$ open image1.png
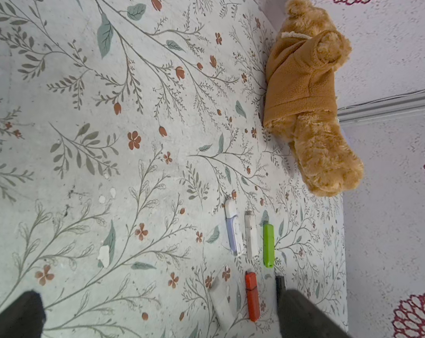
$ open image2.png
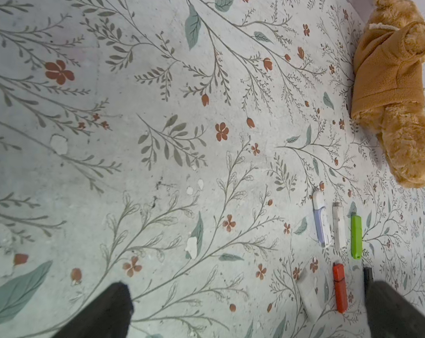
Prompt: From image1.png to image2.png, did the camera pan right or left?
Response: left

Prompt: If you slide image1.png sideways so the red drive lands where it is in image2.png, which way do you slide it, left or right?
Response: right

